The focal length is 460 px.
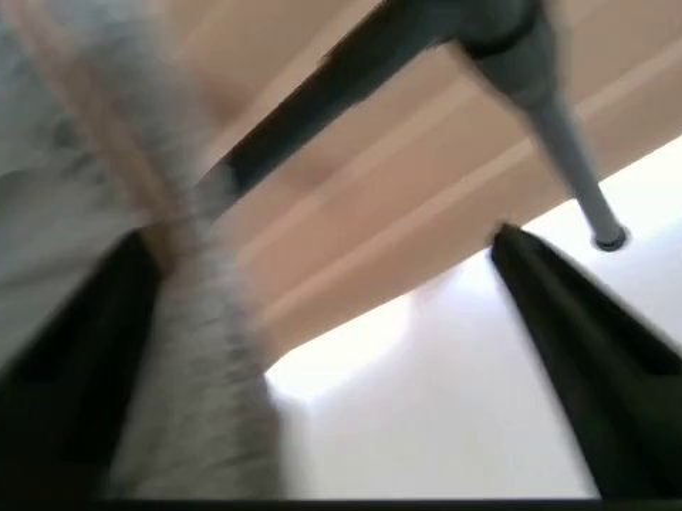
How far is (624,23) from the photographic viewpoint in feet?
2.084

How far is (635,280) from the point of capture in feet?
2.650

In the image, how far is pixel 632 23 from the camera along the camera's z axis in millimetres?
639

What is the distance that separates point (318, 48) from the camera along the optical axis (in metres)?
0.557

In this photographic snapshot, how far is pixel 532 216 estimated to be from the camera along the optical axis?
2.903ft

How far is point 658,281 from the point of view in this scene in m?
0.794

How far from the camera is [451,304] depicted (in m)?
0.944
